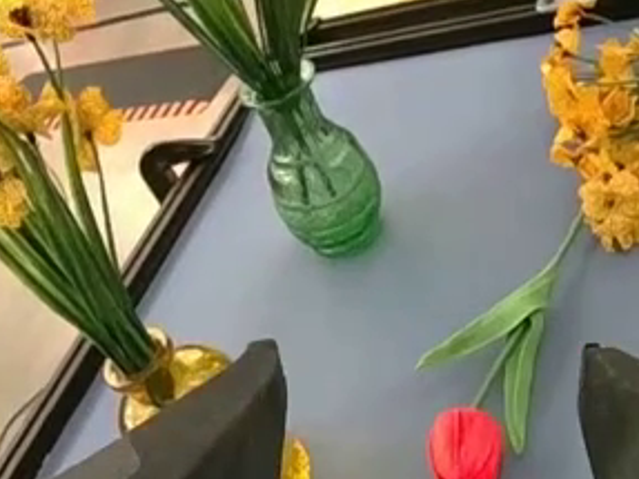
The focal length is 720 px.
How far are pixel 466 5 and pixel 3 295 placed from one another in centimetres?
206.4

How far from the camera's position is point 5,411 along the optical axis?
1.940m

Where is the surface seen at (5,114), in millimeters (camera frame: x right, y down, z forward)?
(-105, -42, 249)

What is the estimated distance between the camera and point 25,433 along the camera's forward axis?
491 mm

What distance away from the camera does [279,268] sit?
0.528m

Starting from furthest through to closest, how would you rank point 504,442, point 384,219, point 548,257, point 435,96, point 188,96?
point 188,96 → point 435,96 → point 384,219 → point 548,257 → point 504,442

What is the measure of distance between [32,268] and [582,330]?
275mm

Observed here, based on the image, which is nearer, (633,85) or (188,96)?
(633,85)

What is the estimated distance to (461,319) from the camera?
0.427 m

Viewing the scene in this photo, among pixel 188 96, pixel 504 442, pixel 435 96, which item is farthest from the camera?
pixel 188 96

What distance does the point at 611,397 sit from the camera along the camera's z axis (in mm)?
91

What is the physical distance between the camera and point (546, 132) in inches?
20.18

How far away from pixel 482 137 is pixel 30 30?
357 millimetres

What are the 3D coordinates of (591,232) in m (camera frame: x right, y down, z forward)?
(0.166, -0.004, 0.429)

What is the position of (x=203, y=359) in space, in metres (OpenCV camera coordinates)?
(-0.054, 0.057, 0.347)

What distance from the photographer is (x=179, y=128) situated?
266.9cm

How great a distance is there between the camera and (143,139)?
2709mm

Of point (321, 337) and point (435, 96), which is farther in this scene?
point (435, 96)

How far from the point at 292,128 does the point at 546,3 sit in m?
0.287

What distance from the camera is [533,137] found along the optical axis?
51.5 centimetres

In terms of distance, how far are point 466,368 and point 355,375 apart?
69mm

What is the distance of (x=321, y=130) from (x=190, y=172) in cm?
22.1
